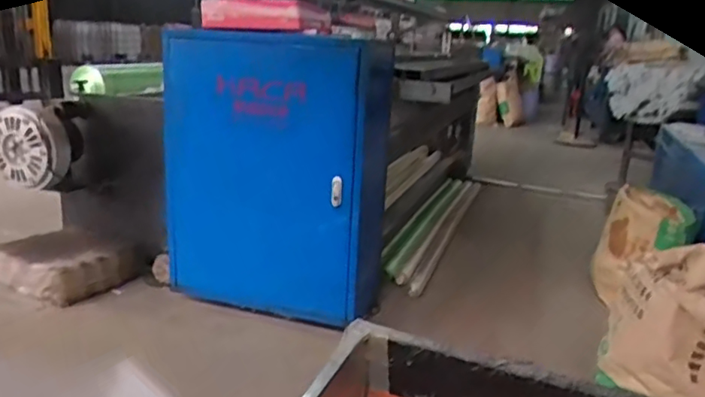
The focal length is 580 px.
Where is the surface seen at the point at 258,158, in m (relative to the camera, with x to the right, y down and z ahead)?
(-0.280, -0.120, 1.743)

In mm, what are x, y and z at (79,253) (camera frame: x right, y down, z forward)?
(-910, 184, 1940)

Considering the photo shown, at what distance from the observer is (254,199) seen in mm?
1781

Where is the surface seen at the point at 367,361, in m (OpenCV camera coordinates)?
(0.032, 0.337, 1.208)

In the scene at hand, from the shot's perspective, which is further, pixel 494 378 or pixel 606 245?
pixel 606 245

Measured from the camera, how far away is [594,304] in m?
1.963

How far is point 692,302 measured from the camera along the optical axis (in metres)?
0.949

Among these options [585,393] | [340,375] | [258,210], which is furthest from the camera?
[258,210]

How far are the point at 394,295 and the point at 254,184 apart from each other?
66.2 cm

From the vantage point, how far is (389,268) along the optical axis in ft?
7.309

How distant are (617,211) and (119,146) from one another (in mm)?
1783

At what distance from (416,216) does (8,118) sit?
170.1cm

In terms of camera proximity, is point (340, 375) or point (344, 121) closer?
point (340, 375)

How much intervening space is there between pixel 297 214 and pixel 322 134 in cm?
26.6

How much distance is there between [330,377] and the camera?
1.119 meters

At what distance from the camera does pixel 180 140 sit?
1787 mm

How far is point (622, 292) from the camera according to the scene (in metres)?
1.136

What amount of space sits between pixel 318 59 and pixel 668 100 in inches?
52.45

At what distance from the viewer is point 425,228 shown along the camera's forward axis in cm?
256.8

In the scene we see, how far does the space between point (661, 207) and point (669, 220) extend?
41 mm

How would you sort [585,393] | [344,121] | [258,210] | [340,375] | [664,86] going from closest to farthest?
[585,393]
[340,375]
[344,121]
[258,210]
[664,86]

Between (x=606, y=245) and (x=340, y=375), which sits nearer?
(x=340, y=375)

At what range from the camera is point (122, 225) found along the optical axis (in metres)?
2.358
